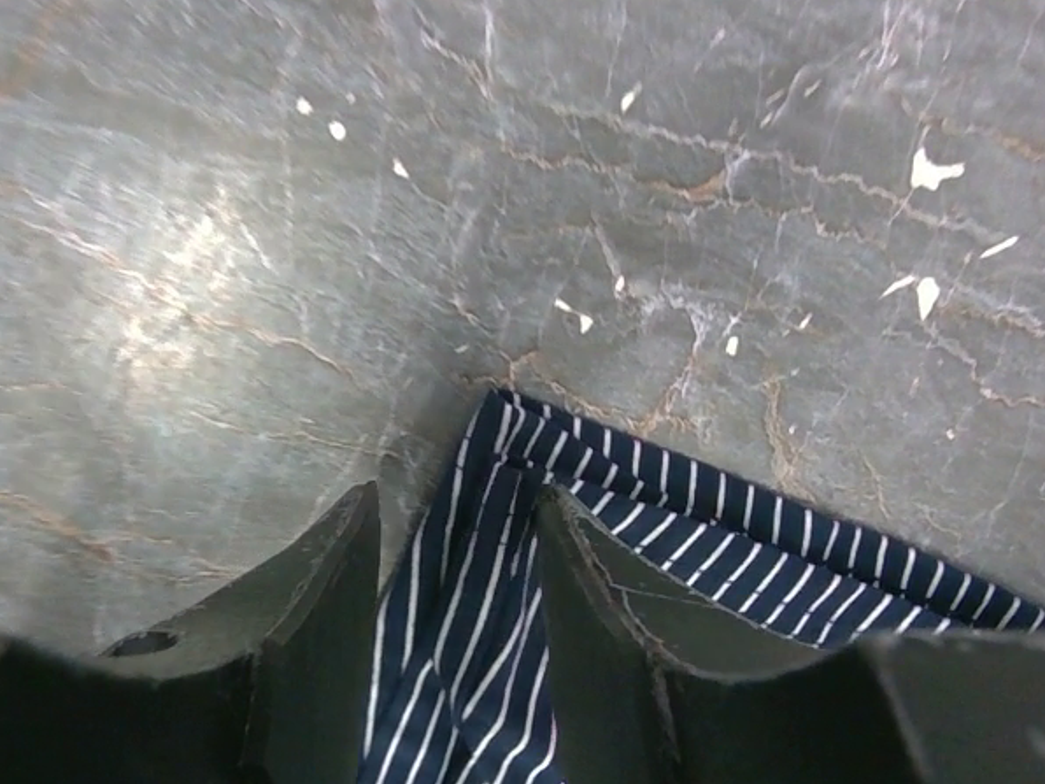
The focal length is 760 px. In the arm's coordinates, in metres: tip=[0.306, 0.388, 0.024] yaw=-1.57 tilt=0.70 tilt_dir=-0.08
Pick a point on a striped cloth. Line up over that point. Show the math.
Striped cloth: pixel (823, 579)
Going straight down, the gripper lands at: (454, 484)
Error right in the image ≈ 0.083 m
Error up in the image ≈ -0.023 m
Image right, in the arm's axes = (cos(yaw), sin(yaw)) = (cos(-1.57), sin(-1.57)) = (0.001, -1.000)
Image up, in the arm's axes = (-sin(yaw), cos(yaw)) = (1.000, 0.001)
Move = error right · image right + error up · image up = 0.083 · (0.001, -1.000) + (-0.023) · (1.000, 0.001) = (-0.023, -0.083) m
New position = tip + move = (0.306, 0.388) + (-0.023, -0.083) = (0.283, 0.305) m
Distance to move = √((-0.023)² + (-0.083)²) = 0.086 m
Already lined up (within 0.02 m)? 0.086 ≥ 0.02, so no
